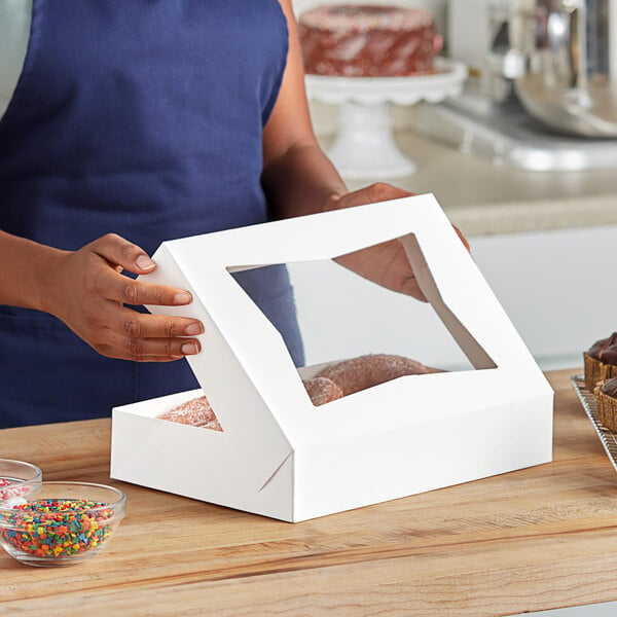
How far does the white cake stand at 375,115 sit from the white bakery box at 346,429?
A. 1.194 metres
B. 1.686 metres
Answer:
B.
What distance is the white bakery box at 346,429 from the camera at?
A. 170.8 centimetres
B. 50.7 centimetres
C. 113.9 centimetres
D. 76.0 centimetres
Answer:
A.
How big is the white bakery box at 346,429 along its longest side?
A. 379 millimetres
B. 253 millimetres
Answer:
A.
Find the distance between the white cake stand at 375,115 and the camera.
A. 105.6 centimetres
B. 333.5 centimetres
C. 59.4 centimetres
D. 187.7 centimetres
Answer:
B.
